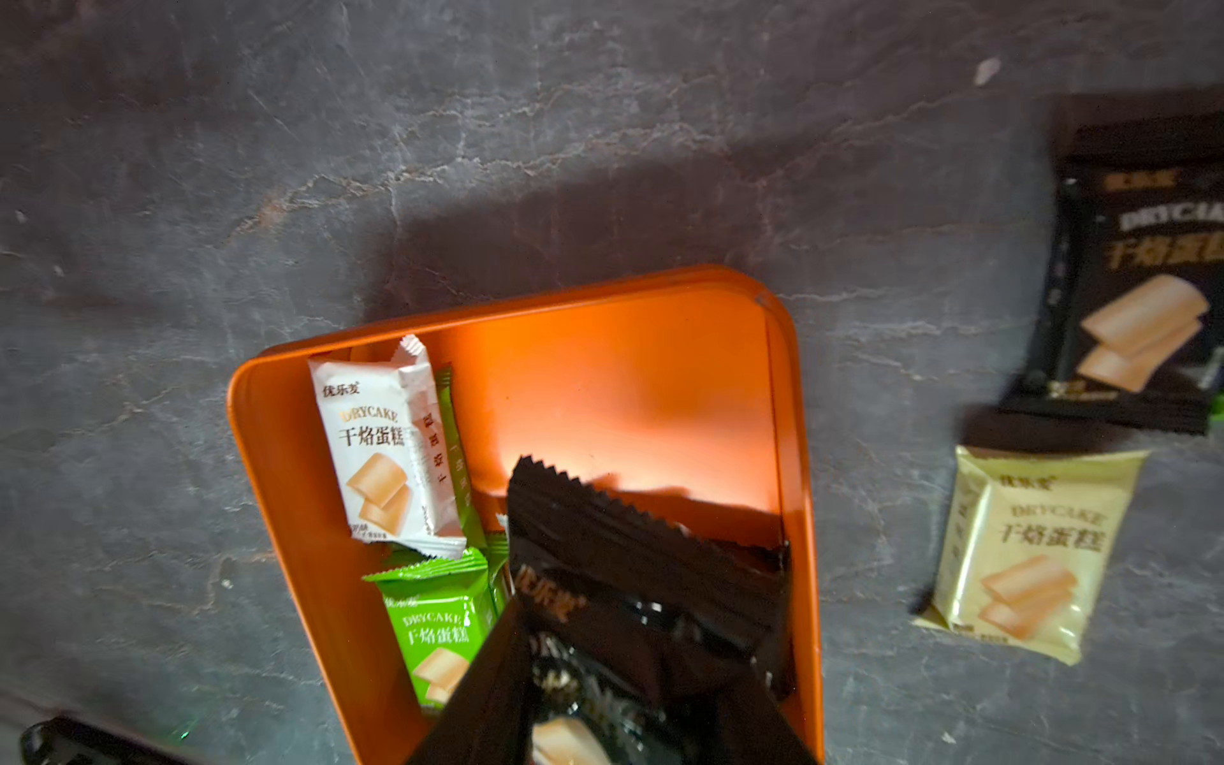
Explaining to a person looking back at the camera: is the white packet at pixel (380, 415) on their right or left relative to the black packet at pixel (665, 697)?
A) right B) left
A
Which direction, right or left from the camera's perspective, does the black packet at pixel (665, 697) travel if someone pushes it directly toward the white packet at pixel (380, 415)?
A) right B) left
B
Taking image rows numbered from the bottom, is the row of the white packet at pixel (380, 415) minus the row of the black packet at pixel (665, 697) positive or negative?
A) negative B) positive
B
Suppose a depth sensor's output is colored so far things are bright and near things are dark. Which of the white packet at pixel (380, 415) or the black packet at pixel (665, 697) shows up darker?
A) the white packet B) the black packet
B
